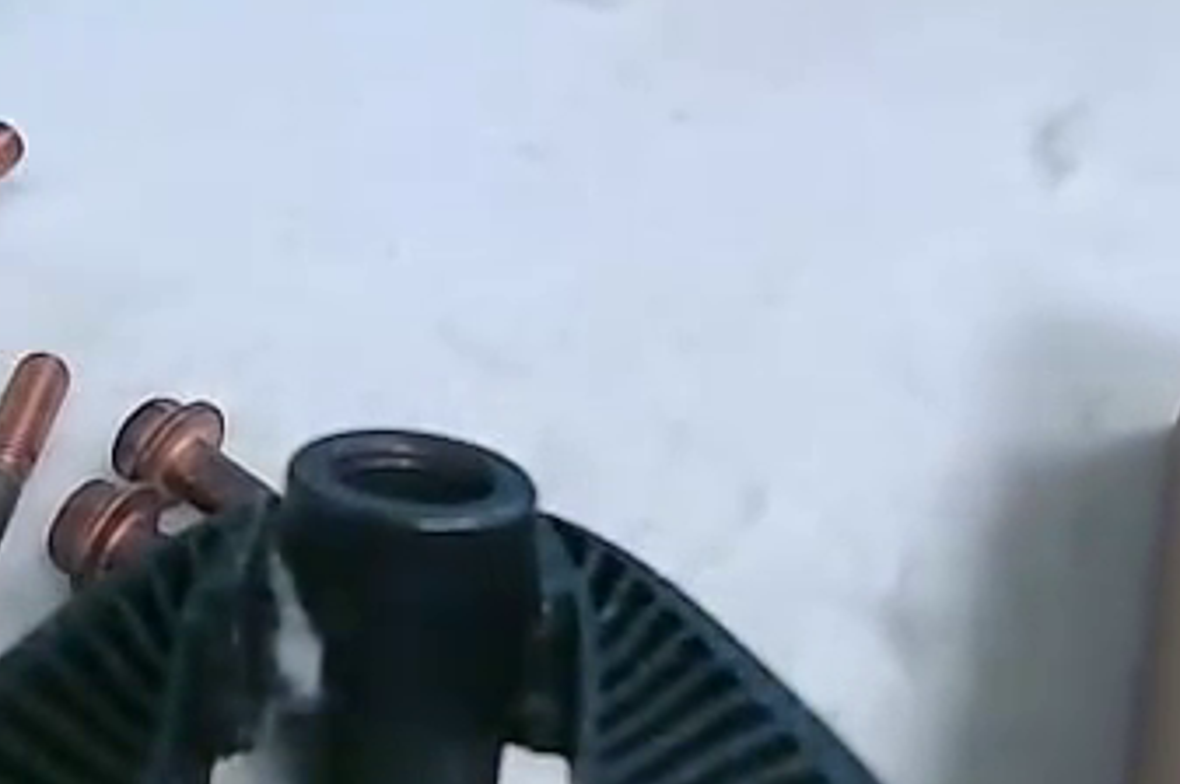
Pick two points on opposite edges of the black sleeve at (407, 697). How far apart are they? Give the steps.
True size ≈ 2.0 cm
Opposite edges: (275, 688), (522, 706)
Size in the image = √((522 - 275)² + (706 - 688)²) = 248 px
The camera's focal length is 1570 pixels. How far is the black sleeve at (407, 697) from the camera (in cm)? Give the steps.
Distance = focal length × true size / size in the image = 1570 × 2.0 / 248 = 12.7 cm
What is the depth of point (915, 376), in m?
0.282
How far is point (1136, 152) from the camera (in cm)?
33.1
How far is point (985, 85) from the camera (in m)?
0.348
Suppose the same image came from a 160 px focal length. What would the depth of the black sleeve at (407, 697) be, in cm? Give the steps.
Distance = focal length × true size / size in the image = 160 × 2.0 / 248 = 1.3 cm
